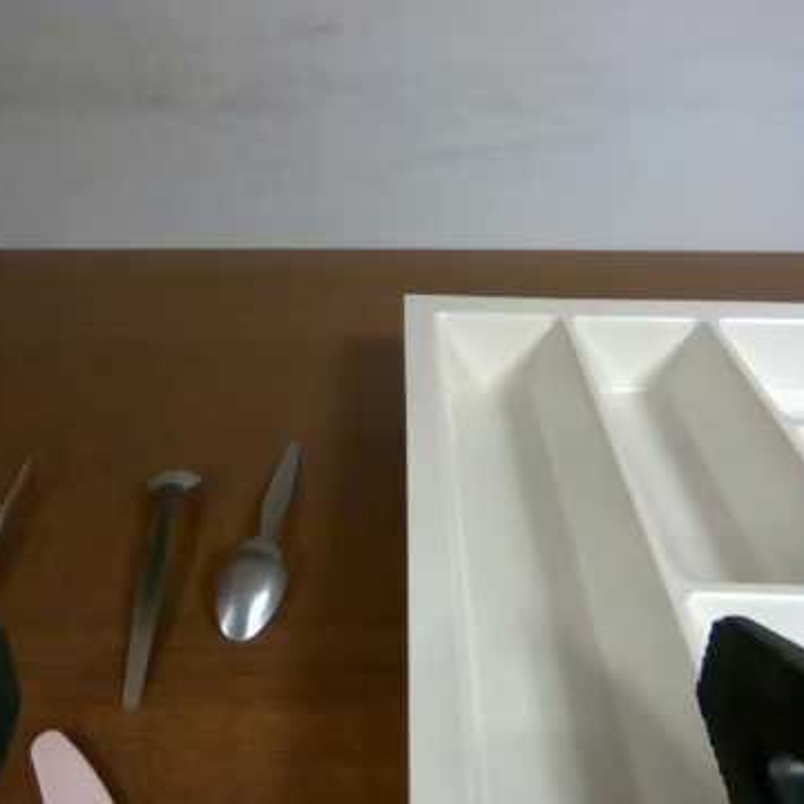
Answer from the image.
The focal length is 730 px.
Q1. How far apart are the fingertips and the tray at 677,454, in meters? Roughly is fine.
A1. Looks like 0.35 m.

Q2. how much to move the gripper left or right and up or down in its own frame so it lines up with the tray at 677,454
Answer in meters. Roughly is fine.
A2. Move the gripper 0.17 m right and 0.13 m down.

